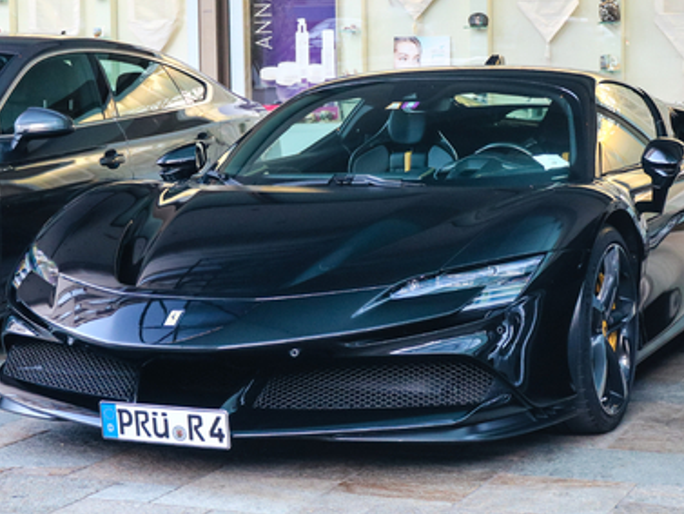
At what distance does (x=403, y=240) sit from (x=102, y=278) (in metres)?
0.96

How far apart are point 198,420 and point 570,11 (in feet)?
26.5

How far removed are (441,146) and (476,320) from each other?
4.04ft

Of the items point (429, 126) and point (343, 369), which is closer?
point (343, 369)

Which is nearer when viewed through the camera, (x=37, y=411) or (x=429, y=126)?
(x=37, y=411)

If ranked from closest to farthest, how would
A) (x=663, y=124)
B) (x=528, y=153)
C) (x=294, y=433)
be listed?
(x=294, y=433), (x=528, y=153), (x=663, y=124)

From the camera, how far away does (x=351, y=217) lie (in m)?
4.35

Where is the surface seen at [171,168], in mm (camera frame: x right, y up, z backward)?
(-660, 344, -5251)

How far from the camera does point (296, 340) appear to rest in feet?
12.6

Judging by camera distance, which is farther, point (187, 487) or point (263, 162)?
point (263, 162)

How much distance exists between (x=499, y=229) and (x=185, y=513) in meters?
1.26

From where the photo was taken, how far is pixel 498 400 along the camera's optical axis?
393 cm

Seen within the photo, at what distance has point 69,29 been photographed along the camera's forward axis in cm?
1275

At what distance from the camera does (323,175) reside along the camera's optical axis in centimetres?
499

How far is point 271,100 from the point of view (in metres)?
12.0

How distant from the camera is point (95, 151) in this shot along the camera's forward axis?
6.48 meters

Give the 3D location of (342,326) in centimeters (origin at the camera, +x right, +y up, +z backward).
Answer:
(0, -20, -386)

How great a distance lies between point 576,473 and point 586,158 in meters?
1.22

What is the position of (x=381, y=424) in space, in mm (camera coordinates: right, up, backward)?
(114, -476, -3890)

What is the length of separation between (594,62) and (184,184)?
688 cm

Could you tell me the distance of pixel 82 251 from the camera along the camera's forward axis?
14.7 feet

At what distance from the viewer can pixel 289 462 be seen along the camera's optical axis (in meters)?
4.26

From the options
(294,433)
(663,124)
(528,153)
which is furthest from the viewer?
(663,124)
